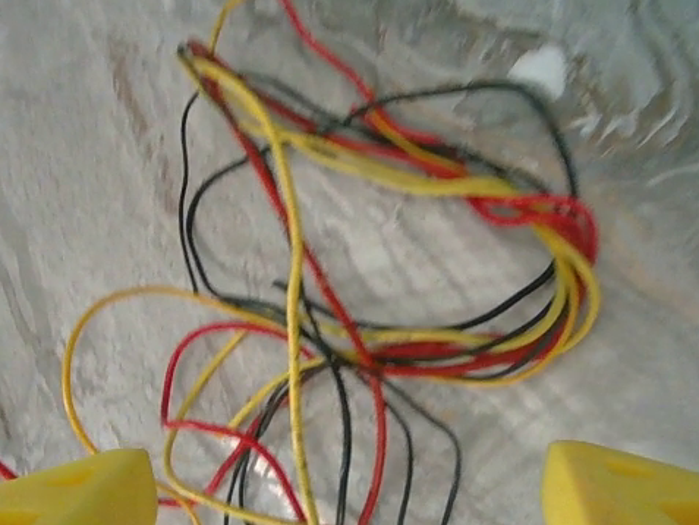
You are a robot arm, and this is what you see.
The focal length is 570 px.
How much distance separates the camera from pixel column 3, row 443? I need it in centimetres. Somewhere near 27.5 cm.
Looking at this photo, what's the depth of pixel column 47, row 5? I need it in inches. It's roughly 13.2 in from the lens.
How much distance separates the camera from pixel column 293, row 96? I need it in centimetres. I'd say 24.7 cm.
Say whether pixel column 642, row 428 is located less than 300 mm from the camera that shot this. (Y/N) Y.
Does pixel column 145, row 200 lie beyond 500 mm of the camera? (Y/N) N.
